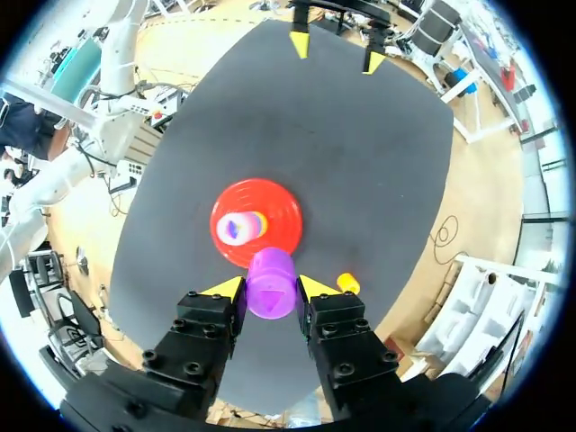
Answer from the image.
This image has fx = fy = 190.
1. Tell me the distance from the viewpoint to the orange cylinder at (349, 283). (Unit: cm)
Around 31.0 centimeters
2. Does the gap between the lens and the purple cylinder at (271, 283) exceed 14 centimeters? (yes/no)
No
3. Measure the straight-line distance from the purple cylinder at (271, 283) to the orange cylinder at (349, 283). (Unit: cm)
Around 26.3 centimeters
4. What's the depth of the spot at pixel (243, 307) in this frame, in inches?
Around 4.0 inches
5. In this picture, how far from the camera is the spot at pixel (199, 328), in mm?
Around 66 millimeters
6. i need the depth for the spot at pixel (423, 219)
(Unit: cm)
Around 33.7 centimeters
